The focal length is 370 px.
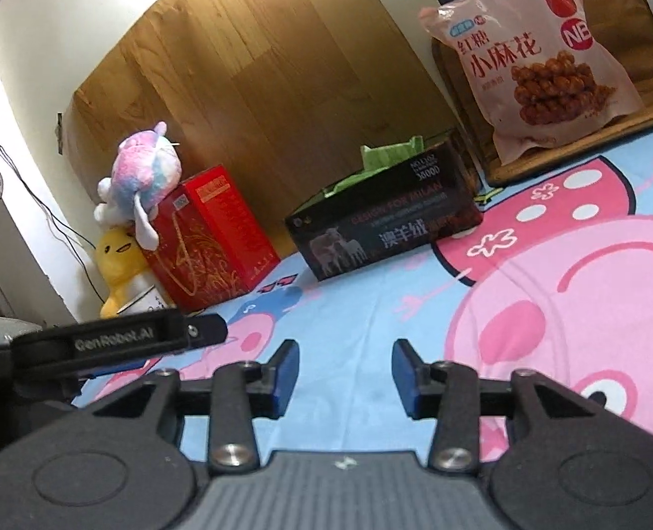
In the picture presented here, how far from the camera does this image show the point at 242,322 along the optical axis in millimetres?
457

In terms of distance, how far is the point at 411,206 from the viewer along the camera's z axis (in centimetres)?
34.8

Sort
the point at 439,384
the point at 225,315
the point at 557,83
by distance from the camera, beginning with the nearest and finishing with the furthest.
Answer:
the point at 439,384 → the point at 557,83 → the point at 225,315

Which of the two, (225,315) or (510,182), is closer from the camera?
(510,182)

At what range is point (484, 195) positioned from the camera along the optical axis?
39.6 cm

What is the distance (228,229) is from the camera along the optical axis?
566mm

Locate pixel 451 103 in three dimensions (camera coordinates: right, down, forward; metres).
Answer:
(0.181, -0.237, 0.490)

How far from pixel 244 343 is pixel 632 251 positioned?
1.190ft

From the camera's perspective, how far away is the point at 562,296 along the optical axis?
7.29 inches

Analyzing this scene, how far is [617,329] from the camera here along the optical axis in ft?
0.463

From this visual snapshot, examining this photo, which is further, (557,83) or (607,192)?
(557,83)

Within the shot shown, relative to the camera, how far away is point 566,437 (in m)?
0.053

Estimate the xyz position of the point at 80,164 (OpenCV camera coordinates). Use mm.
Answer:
(-585, -234, 724)

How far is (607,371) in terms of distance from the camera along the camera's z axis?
0.424ft

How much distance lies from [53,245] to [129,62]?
513 mm

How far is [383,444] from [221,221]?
0.456 metres

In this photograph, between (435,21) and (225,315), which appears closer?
(435,21)

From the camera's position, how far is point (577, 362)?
145 millimetres

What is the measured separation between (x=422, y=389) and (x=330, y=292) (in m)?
0.294

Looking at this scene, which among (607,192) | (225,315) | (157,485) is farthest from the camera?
(225,315)

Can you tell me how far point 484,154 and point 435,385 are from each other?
18.78 inches

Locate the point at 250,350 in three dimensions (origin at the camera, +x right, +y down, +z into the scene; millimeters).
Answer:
(-78, 87, 368)

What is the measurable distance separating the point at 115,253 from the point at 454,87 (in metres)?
0.642
